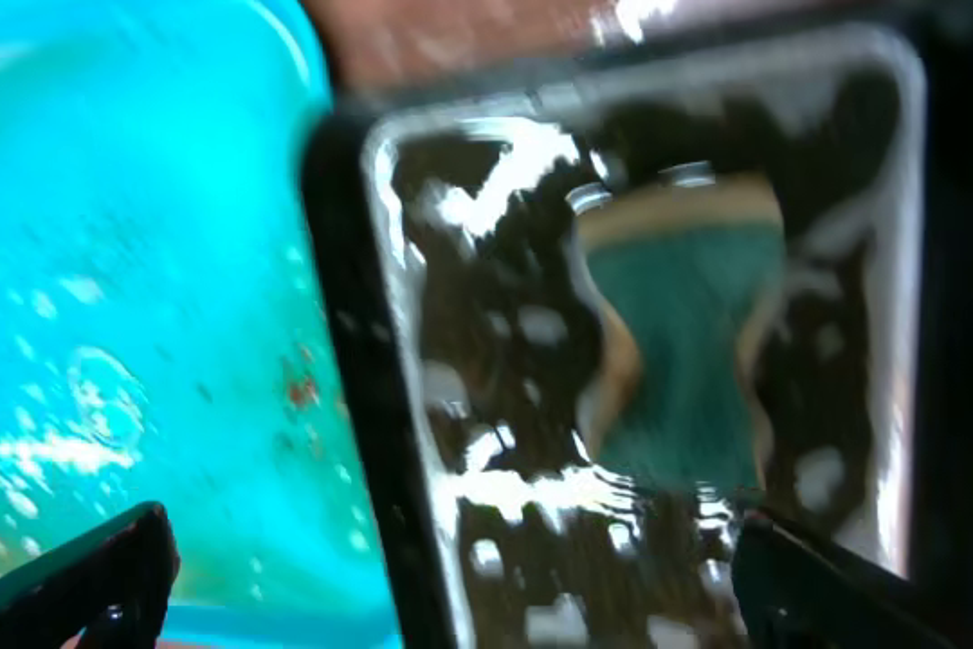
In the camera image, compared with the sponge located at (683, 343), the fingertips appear lower.
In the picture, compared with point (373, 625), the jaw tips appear higher.
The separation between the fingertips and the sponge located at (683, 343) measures 110mm.
